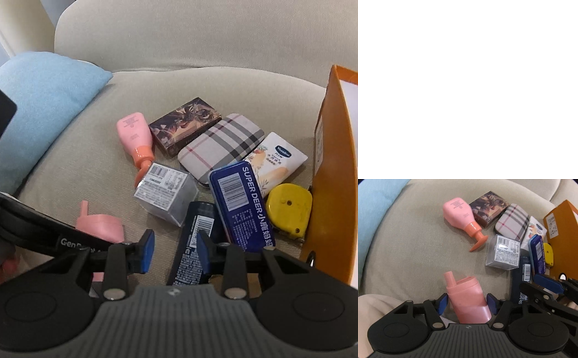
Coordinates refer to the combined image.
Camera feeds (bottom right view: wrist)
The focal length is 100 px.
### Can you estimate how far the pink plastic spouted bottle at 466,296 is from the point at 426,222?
Around 17.8 centimeters

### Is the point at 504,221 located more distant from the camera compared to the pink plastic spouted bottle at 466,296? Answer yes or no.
Yes

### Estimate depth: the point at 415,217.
Around 19.1 centimeters

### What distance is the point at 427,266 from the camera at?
Around 18.1 centimeters

